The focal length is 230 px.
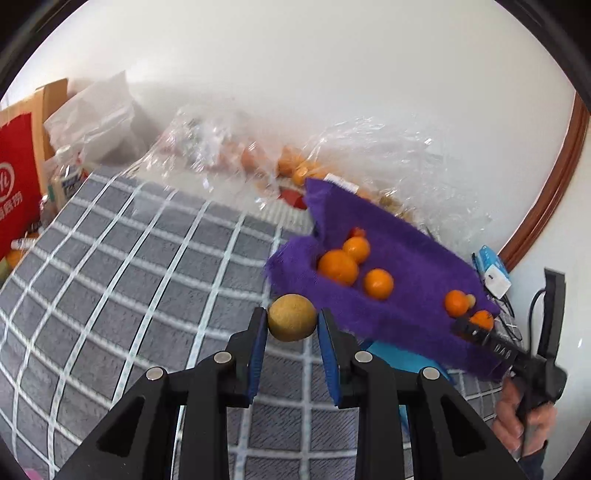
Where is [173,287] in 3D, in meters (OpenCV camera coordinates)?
(-0.096, 0.025, 0.164)

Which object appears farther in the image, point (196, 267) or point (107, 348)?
point (196, 267)

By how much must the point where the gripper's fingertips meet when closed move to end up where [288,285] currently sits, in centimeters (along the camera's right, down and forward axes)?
(-0.3, -1.0, 6.1)

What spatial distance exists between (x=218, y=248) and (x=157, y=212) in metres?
0.079

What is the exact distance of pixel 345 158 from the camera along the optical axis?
1.213 feet

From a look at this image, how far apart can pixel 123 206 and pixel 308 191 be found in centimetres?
23.9

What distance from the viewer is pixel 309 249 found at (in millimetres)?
198

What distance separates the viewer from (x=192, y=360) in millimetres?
131

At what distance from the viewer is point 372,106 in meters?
0.348

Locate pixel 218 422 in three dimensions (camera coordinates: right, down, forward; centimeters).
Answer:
(-2.0, 4.6, 4.8)

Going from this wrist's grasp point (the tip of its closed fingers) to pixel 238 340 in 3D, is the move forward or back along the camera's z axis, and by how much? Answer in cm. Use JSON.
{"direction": "back", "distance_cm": 4.2}

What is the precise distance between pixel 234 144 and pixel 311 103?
20.3 centimetres

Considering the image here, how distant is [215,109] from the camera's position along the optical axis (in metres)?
0.271

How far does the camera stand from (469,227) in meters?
0.387

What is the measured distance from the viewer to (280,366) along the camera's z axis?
0.152 m

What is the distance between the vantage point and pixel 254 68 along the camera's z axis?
319mm

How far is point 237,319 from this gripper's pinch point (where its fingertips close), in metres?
0.055

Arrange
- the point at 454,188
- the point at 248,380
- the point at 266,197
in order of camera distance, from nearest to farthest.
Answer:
the point at 248,380 → the point at 266,197 → the point at 454,188

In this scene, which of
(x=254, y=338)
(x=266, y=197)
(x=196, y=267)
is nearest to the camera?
(x=254, y=338)

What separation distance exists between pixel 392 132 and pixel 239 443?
432 mm

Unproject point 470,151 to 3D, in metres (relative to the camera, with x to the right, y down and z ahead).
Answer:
(0.412, -0.243, 0.359)

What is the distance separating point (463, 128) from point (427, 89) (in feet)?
0.398

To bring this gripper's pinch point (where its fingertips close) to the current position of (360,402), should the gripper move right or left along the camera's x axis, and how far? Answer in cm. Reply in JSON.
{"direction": "right", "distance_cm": 2.3}

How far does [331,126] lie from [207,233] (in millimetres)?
285

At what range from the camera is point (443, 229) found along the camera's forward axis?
1.303 feet

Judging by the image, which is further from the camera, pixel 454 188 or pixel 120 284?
pixel 454 188

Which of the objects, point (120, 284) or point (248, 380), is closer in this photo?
point (248, 380)
